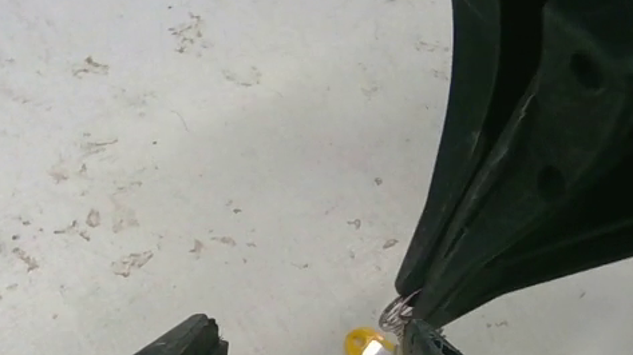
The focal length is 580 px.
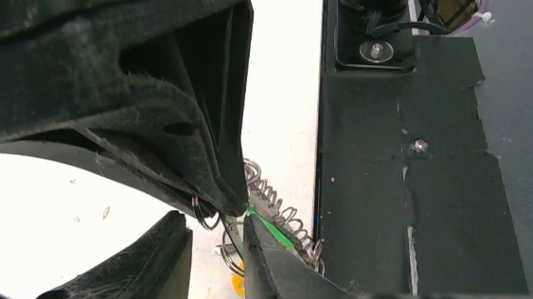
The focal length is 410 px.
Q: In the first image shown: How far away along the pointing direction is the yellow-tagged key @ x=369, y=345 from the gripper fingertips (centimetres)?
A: 8.0 cm
